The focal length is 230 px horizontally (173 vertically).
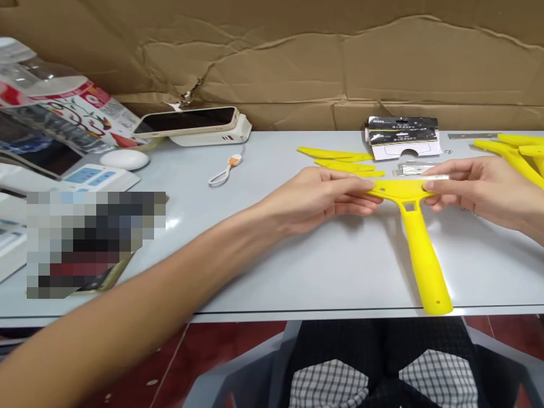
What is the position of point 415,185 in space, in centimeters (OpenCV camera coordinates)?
(14.8, -2.8, 21.8)

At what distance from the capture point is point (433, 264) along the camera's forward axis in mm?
184

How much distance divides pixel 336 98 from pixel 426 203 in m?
0.293

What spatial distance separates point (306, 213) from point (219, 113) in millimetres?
370

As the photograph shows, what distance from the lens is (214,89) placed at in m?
0.456

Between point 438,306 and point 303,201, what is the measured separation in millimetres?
181

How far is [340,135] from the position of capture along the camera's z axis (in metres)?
0.403

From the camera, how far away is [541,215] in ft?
0.414

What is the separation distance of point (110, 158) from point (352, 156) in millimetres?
363

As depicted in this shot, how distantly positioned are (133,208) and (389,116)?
402mm

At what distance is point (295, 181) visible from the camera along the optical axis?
0.249m

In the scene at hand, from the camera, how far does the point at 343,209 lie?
0.862 feet

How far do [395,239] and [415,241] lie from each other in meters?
0.048

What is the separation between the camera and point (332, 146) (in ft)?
1.274

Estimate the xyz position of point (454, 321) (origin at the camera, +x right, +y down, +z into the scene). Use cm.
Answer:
(33.2, 31.2, 35.3)

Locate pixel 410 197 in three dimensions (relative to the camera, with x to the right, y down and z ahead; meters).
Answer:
(0.140, -0.010, 0.217)

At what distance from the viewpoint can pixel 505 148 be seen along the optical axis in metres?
0.251

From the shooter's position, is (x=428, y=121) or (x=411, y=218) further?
(x=428, y=121)

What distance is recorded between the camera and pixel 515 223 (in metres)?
0.151

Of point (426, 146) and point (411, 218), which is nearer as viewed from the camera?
point (411, 218)
